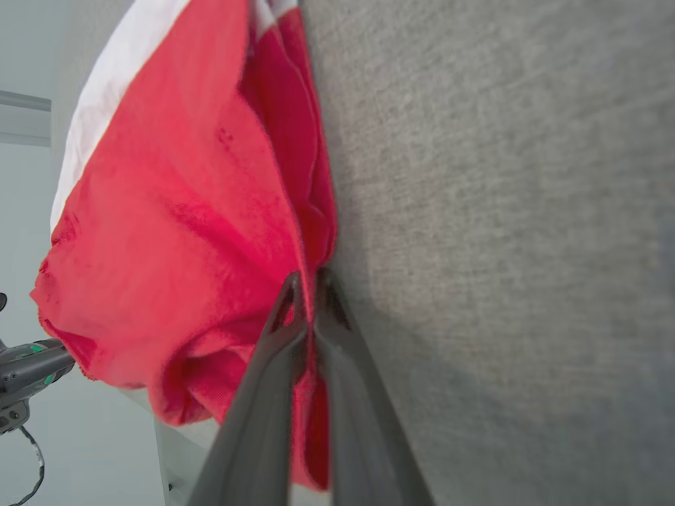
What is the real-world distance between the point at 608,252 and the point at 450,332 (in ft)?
0.108

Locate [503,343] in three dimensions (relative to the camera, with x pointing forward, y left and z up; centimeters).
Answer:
(7.3, -3.3, -1.8)

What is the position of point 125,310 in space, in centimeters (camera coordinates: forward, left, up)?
(14.7, 9.6, -2.6)

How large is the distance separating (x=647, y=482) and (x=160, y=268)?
5.65 inches

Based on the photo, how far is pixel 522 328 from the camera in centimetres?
7.0

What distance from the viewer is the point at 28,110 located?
2.802 ft

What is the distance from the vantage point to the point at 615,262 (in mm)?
58

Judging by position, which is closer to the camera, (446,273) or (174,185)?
(446,273)

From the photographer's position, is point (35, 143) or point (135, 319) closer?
point (135, 319)

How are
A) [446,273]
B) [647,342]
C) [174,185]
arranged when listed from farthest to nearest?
[174,185], [446,273], [647,342]

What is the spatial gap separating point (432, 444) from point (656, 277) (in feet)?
0.190

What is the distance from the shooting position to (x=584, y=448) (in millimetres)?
65

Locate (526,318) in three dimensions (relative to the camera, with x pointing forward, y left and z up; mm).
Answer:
(69, -35, -12)

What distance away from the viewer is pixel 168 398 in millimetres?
126

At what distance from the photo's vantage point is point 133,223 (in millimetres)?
143

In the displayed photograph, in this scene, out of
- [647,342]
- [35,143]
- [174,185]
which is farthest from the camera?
[35,143]

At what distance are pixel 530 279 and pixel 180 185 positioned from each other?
0.118 m

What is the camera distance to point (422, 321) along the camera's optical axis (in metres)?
0.084

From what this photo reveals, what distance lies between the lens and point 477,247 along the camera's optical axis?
73mm

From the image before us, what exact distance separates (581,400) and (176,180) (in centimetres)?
13.6

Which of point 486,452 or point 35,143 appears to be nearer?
point 486,452

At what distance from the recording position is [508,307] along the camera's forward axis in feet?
0.232
